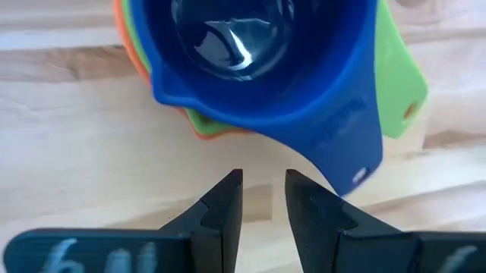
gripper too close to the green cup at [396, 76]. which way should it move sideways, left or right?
left
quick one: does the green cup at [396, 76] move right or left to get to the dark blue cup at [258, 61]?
left
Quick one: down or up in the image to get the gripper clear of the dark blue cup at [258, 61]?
down
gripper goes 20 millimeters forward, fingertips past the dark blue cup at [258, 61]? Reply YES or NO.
NO
